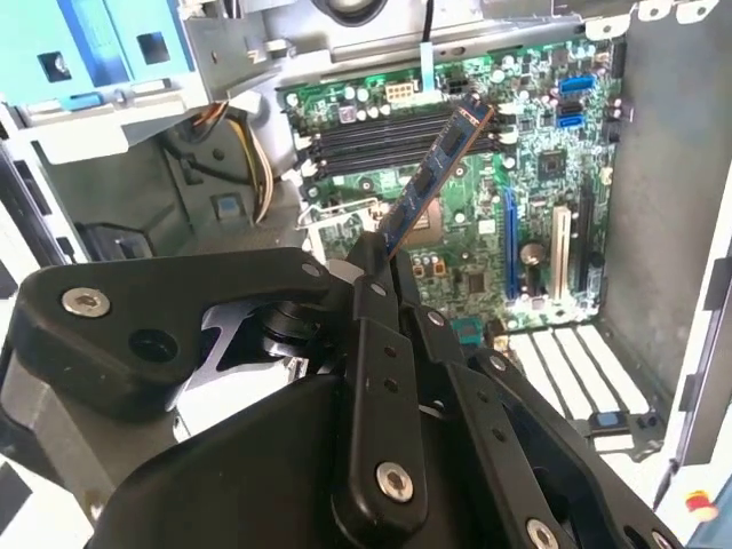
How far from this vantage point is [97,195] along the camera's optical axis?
0.253 meters

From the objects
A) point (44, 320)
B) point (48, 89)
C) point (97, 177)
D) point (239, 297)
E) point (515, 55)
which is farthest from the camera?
point (515, 55)

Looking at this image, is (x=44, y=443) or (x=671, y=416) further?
(x=671, y=416)

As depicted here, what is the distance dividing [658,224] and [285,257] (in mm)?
300

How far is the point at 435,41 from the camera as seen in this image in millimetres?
325

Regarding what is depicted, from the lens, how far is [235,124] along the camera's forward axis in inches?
13.45

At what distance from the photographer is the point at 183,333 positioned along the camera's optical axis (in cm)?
7.4

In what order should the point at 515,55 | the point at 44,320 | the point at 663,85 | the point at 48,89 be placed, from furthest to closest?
1. the point at 515,55
2. the point at 663,85
3. the point at 48,89
4. the point at 44,320

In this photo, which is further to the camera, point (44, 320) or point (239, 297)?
point (239, 297)

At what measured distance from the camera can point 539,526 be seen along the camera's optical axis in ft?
0.212

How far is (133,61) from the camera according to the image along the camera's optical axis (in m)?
0.183

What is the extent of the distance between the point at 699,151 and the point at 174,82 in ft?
0.921

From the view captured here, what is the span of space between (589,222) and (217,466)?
378mm

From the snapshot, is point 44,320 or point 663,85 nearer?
point 44,320

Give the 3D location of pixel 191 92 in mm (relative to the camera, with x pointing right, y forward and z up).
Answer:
(-76, 197, 80)

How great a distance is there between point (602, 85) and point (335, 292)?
1.011ft

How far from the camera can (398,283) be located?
0.435 ft

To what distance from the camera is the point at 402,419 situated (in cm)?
7.4

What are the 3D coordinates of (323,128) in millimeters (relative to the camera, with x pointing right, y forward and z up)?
(-32, 341, 110)

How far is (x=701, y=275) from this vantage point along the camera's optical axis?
27.0 centimetres

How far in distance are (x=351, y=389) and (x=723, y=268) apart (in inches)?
9.20

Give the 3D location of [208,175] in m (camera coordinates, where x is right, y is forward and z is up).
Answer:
(-0.129, 0.371, 0.081)

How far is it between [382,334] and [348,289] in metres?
0.026
